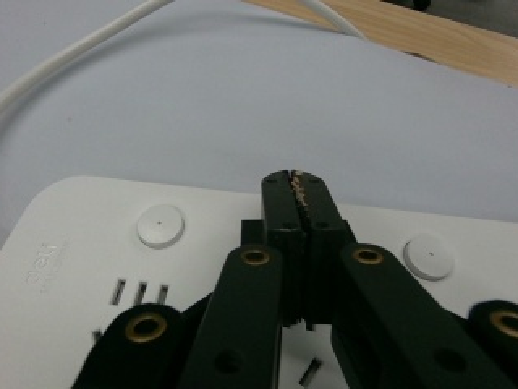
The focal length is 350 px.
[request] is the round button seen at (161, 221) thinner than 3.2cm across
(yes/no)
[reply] yes
